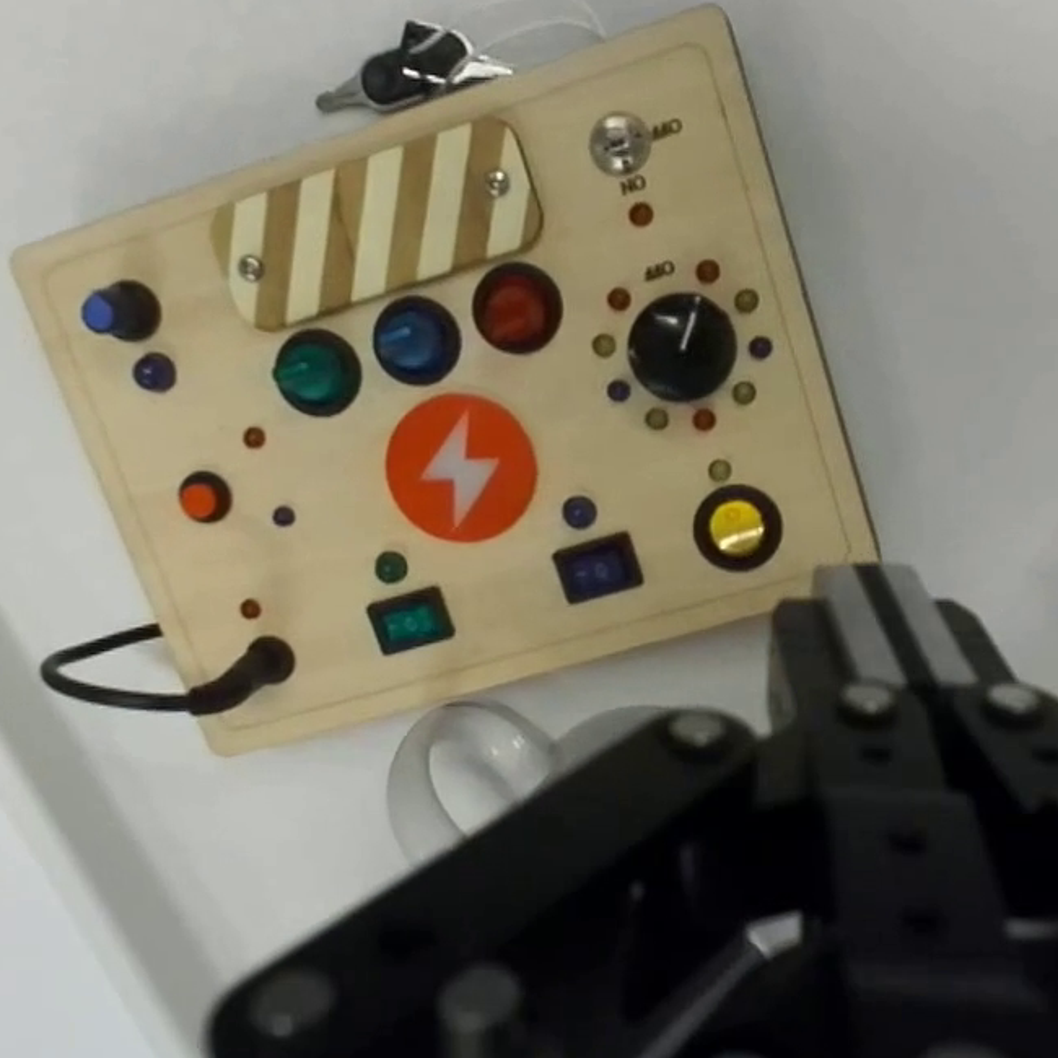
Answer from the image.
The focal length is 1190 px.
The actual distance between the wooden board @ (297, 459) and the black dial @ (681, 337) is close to 4 in.
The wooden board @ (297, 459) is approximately 8 in in width.
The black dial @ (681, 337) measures 1 in across.
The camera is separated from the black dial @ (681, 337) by 11 in.
